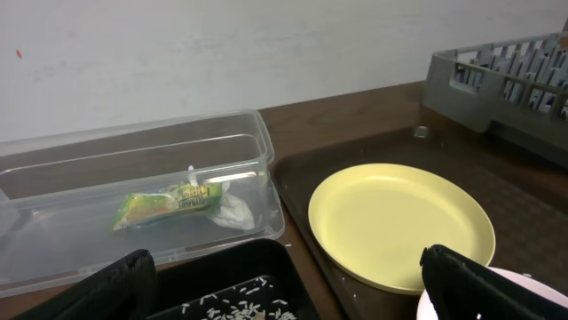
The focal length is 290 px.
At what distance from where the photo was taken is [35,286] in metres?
0.274

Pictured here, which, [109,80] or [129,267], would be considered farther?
[109,80]

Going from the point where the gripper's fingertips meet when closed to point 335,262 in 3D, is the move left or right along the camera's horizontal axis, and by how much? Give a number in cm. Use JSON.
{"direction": "right", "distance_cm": 4.8}

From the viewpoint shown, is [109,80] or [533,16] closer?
[109,80]

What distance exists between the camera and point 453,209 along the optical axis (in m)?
0.325

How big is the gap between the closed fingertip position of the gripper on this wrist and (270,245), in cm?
16.9

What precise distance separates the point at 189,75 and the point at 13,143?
315 mm

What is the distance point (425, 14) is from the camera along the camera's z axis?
25.25 inches

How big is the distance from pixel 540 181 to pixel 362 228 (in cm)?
25.6

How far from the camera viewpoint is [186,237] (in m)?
0.308

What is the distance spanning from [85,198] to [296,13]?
0.473m

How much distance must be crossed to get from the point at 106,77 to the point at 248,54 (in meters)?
0.259

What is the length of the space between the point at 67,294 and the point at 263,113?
554 millimetres

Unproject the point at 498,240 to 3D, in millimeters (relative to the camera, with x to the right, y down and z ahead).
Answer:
(218, 82, 293)

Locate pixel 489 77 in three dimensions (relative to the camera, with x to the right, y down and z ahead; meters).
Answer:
(0.321, -0.131, 0.452)

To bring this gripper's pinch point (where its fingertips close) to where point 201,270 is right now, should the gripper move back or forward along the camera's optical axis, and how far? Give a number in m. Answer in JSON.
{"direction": "forward", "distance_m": 0.154}

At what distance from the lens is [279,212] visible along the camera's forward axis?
1.111 ft

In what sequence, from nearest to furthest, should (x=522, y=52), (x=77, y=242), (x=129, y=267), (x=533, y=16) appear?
(x=129, y=267) → (x=77, y=242) → (x=522, y=52) → (x=533, y=16)

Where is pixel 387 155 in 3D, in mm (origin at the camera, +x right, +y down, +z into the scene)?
(154, -8, 439)

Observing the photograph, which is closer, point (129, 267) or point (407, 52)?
point (129, 267)

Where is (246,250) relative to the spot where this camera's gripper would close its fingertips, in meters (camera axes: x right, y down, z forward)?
(-0.035, 0.046, 0.162)

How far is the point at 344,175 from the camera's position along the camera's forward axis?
373 millimetres

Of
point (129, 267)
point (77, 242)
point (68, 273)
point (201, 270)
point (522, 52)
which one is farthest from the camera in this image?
point (522, 52)

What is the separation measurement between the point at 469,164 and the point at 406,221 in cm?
16.6

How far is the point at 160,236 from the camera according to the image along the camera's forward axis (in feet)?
1.034

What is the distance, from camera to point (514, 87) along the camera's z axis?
1.386 ft

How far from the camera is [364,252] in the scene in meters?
0.289
